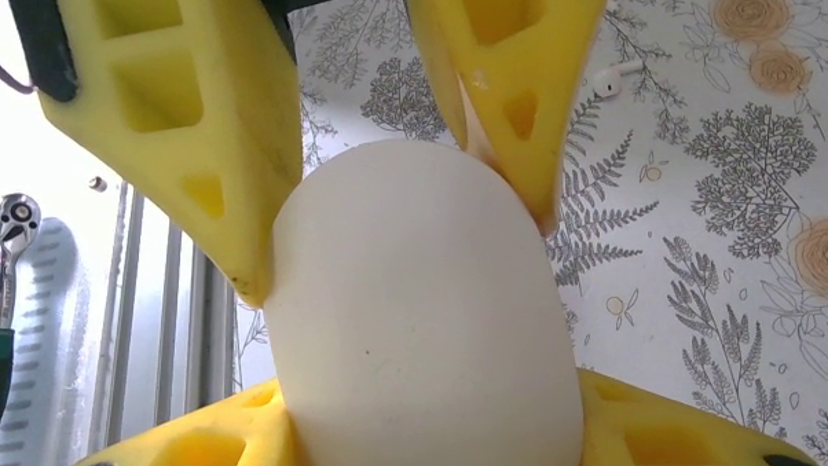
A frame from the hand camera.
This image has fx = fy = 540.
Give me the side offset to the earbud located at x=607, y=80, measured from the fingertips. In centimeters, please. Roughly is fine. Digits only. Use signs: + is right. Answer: 10
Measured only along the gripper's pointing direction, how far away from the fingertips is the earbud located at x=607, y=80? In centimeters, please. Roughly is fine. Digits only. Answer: 23
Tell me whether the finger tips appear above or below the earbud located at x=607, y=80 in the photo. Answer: below
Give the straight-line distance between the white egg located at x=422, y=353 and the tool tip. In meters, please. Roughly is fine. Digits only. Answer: 0.03
